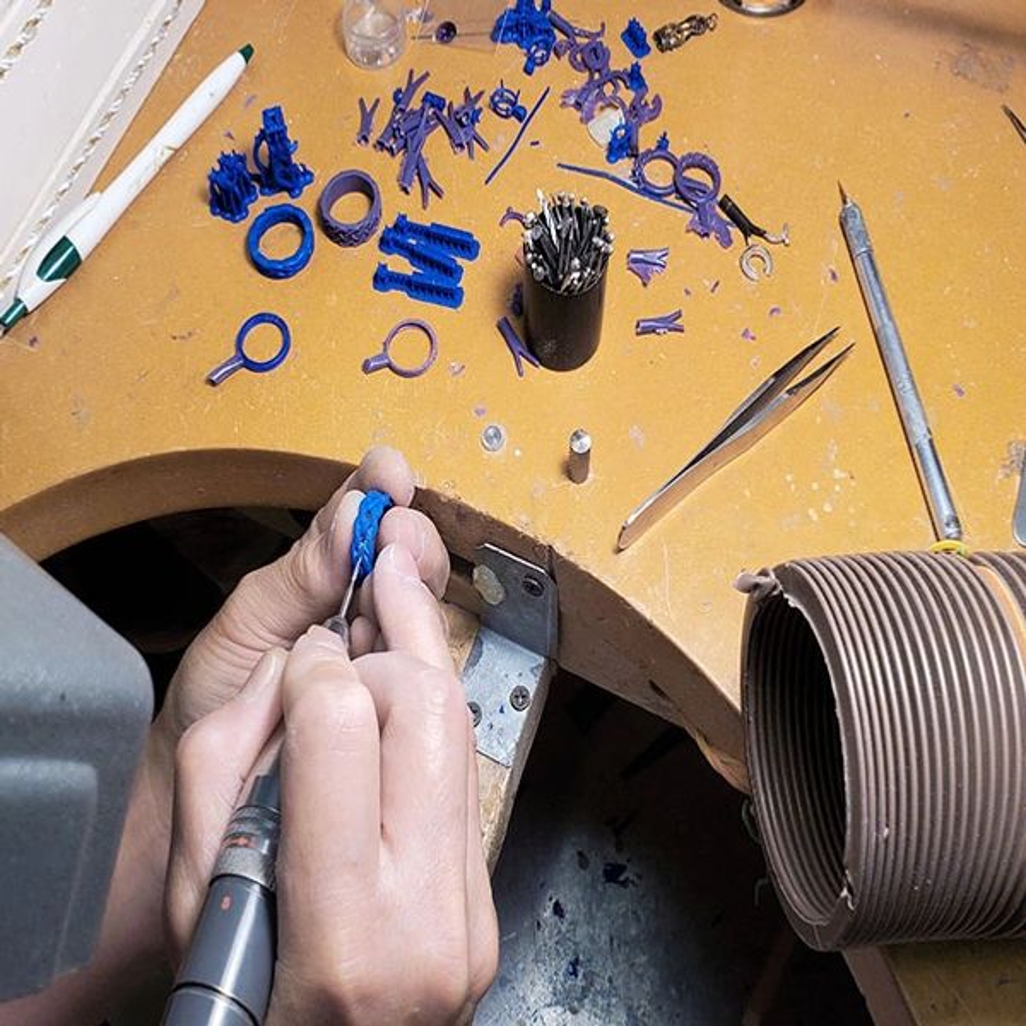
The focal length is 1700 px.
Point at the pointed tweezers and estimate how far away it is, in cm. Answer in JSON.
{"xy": [737, 433], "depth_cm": 59.8}
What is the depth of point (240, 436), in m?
0.616
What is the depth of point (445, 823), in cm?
50.7
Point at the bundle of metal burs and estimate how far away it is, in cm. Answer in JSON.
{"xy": [566, 243], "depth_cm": 59.1}
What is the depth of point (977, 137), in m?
0.669
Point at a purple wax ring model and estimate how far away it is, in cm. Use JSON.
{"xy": [344, 190], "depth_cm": 66.3}
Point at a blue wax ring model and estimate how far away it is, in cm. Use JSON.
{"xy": [245, 358], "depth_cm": 62.9}
